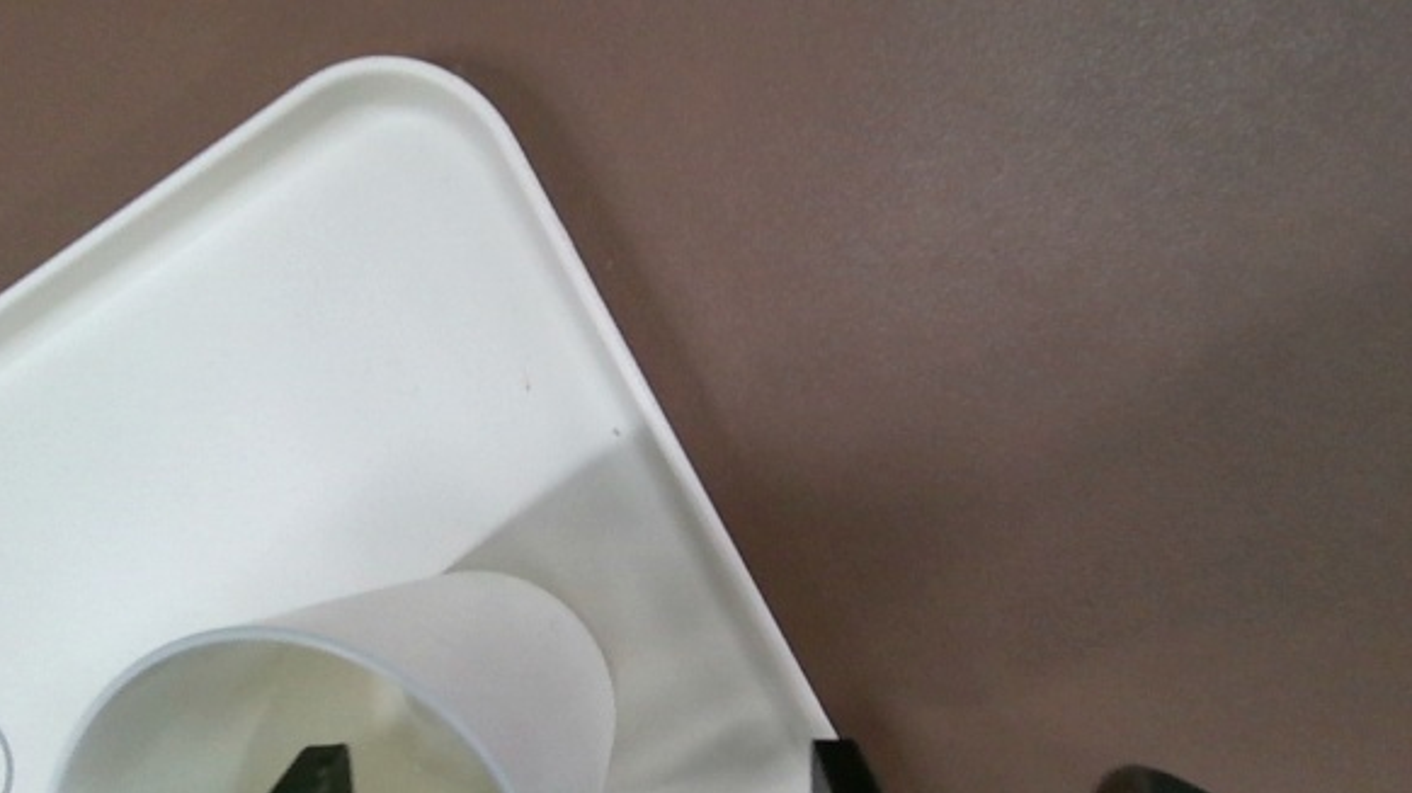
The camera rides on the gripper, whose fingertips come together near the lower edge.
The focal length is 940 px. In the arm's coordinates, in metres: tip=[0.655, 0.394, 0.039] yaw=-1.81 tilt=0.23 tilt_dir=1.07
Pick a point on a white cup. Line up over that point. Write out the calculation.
White cup: at (430, 689)
Where the gripper would land: (579, 769)
Error right in the image ≈ -0.010 m
Error up in the image ≈ 0.025 m
Image right, in the arm's axes = (cos(yaw), sin(yaw)) = (cos(-1.81), sin(-1.81)) = (-0.237, -0.972)
Image up, in the arm's axes = (-sin(yaw), cos(yaw)) = (0.972, -0.237)
Move = error right × image right + error up × image up = -0.010 × (-0.237, -0.972) + 0.025 × (0.972, -0.237) = (0.027, 0.004) m
Goal = tip + move = (0.655, 0.394) + (0.027, 0.004) = (0.682, 0.398) m
Length of the move = √(0.027² + 0.004²) = 0.027 m
Lined up before moving (within 0.02 m)? 0.027 ≥ 0.02, so no
